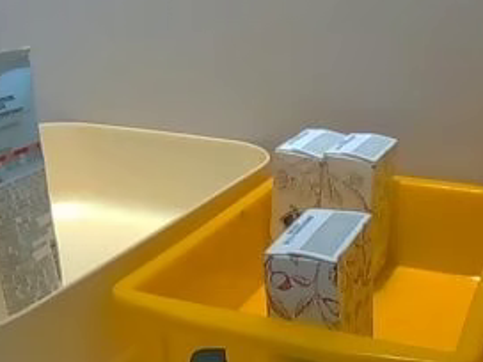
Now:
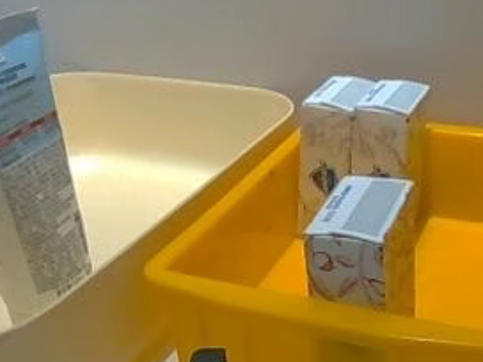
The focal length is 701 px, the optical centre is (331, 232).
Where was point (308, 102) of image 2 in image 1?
[281, 148]
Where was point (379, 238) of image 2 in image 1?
[333, 258]
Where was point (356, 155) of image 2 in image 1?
[324, 200]
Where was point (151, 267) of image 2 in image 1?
[120, 286]
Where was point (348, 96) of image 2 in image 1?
[320, 145]
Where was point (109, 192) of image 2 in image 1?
[87, 233]
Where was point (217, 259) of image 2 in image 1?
[185, 289]
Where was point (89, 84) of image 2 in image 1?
[76, 133]
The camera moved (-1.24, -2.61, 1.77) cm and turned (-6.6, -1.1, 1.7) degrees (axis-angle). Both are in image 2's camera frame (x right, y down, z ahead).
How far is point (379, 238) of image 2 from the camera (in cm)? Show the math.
Match in image 1: (333, 258)
Lens distortion: small
Without the rotation = (333, 258) rotated by (6.6, 1.1, -1.7) degrees = (346, 177)
Shift in y = 177 - 238 = -61 px
Pixels from centre = 177 - 232 = -55 px
Depth = (focal length * move down - pixels from centre * move ahead) / shift = (701 * (-2.61) - (-55) * 1.77) / (-61) = (-1829.61 - (-97.35)) / (-61) = -1732.26 / (-61) = 28.4 cm
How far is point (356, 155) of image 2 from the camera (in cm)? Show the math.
Match in image 1: (324, 200)
Lens distortion: small
Without the rotation = (324, 200) rotated by (6.6, 1.1, -1.7) degrees = (335, 118)
Shift in y = 118 - 155 = -37 px
Pixels from centre = 118 - 232 = -114 px
Depth = (focal length * move down - pixels from centre * move ahead) / shift = (701 * (-2.61) - (-114) * 1.77) / (-37) = (-1829.61 - (-201.78)) / (-37) = -1627.83 / (-37) = 44.0 cm
